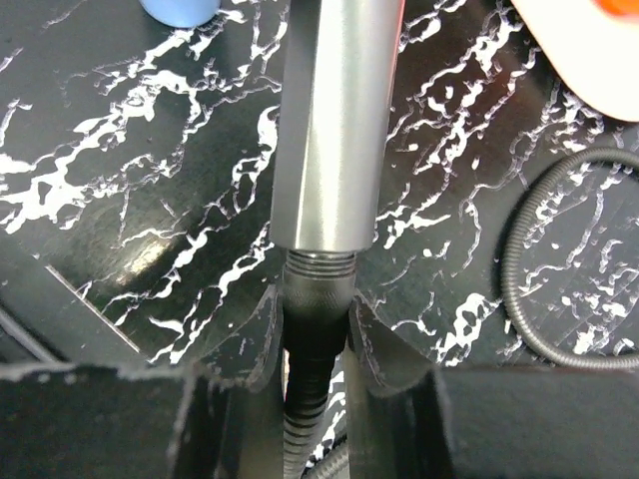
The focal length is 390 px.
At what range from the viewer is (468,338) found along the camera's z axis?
1.015 feet

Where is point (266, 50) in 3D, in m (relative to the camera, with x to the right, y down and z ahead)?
(-0.046, -0.156, 0.314)

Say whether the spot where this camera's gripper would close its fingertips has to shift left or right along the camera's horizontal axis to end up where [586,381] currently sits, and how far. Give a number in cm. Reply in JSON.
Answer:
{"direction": "right", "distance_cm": 2.4}

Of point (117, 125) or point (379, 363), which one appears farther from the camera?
point (117, 125)

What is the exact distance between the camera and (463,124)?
13.60 inches

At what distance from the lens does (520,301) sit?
31.7 centimetres

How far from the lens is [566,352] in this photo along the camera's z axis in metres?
0.320

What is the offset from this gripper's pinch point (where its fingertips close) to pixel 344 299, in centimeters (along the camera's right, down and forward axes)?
(0.8, -0.3, -3.6)

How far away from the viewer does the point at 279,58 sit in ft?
1.036

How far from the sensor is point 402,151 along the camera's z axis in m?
0.327

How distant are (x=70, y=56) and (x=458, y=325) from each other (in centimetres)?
35.4

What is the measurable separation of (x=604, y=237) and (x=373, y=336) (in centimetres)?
36.5

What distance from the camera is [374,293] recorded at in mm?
299

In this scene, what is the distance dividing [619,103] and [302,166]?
1.316 feet

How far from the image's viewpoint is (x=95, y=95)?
27.7 cm

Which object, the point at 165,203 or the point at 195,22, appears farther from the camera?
the point at 195,22

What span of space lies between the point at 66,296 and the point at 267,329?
0.217 metres

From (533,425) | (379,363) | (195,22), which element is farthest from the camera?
(195,22)

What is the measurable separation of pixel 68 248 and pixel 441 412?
0.941 feet

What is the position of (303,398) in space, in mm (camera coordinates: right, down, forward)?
(-6, 46, 116)

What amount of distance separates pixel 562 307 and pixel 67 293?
0.383 meters

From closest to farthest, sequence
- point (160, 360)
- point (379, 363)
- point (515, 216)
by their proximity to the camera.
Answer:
1. point (379, 363)
2. point (160, 360)
3. point (515, 216)

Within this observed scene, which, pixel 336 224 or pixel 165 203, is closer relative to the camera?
pixel 336 224

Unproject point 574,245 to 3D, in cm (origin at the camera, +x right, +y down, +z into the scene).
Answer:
(22.7, 0.2, 35.0)

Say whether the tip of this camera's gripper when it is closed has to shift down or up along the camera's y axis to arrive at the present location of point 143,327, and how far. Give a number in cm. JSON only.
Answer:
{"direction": "down", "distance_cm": 3.6}

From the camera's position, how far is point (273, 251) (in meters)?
0.287

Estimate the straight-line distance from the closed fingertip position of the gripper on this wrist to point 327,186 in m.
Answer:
0.060
